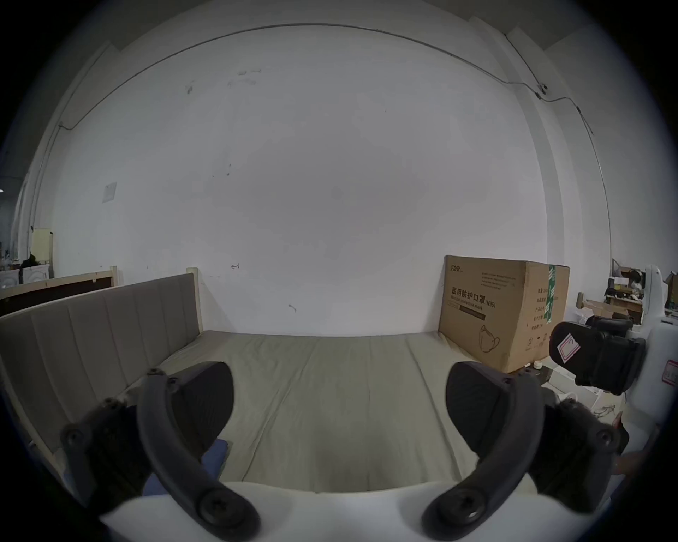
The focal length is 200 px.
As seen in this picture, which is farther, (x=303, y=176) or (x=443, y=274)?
(x=443, y=274)

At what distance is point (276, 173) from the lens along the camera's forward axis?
1019 millimetres

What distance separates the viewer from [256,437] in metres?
0.38

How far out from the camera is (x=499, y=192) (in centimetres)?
116.0

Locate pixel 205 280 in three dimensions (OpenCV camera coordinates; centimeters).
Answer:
(-79.7, 5.2, 102.9)

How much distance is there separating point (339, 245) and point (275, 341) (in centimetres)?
63.1

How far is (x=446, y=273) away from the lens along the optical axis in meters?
1.17

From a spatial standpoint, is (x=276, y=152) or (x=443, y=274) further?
(x=443, y=274)

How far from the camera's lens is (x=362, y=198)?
1.08 m

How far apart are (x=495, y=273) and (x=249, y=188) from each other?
1.35m

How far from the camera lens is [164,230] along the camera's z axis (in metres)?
0.96

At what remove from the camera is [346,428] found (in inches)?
17.55

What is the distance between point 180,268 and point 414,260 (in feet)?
4.76

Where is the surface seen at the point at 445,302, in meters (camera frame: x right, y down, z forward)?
(0.677, 0.198, 1.160)

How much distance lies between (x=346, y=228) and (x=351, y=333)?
0.61 metres

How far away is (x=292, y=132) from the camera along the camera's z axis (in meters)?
1.00

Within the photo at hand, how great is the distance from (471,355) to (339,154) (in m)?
1.32

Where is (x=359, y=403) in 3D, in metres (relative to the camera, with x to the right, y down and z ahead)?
(0.064, 0.425, 0.559)

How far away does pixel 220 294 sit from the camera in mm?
1047

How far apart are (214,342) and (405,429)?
37.94 inches
